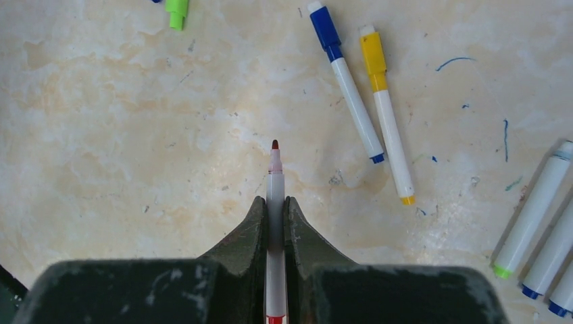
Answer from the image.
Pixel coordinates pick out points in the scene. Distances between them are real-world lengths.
How far is it from point (528, 236) over to point (274, 44)? No need to be exact. Approx. 0.20 m
Estimate depth: point (295, 107). No need to be exact. Approx. 0.21 m
Give the depth of point (274, 44) relative to the camera. No need to be exact. Approx. 0.21 m
0.08 m: is point (452, 218) farther than that from the camera? Answer yes or no. Yes
